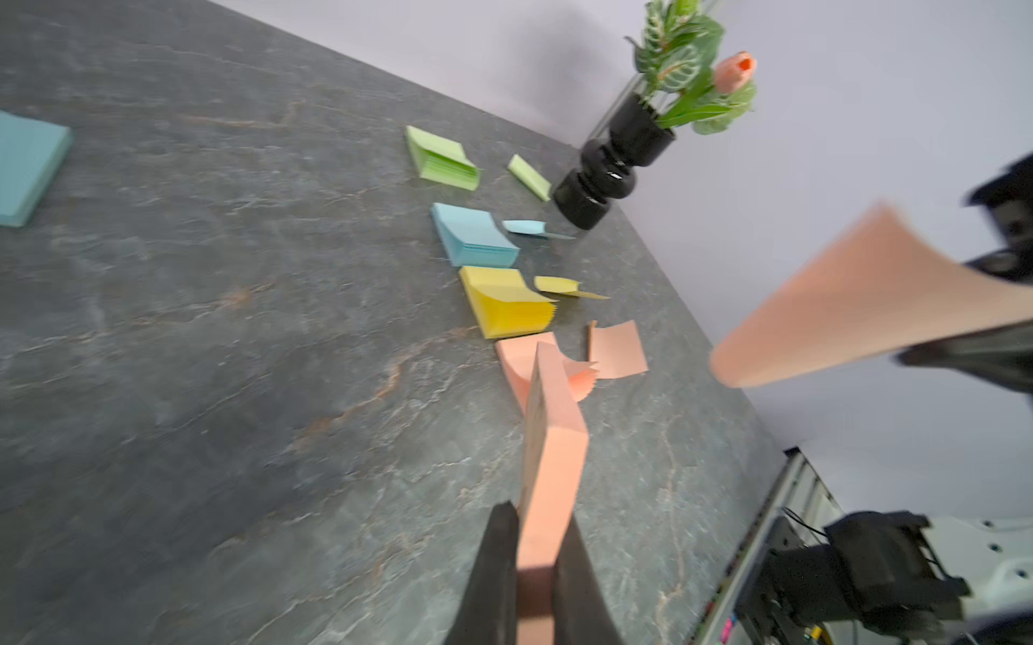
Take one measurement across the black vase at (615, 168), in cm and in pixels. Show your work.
True span: about 9.5 cm
Opposite edges: (586, 144), (635, 184)
Apparent span = sqrt((635 - 586)^2 + (184 - 144)^2) = 63 px
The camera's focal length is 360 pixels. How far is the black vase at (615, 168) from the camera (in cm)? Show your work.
Distance = focal length * true span / apparent span = 360 * 9.5 / 63 = 54.3 cm
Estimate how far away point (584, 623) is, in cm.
5.9
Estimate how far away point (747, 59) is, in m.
0.374
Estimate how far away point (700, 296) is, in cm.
70.7
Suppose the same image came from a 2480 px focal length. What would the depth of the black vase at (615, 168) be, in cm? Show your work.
Distance = focal length * true span / apparent span = 2480 * 9.5 / 63 = 374.0 cm
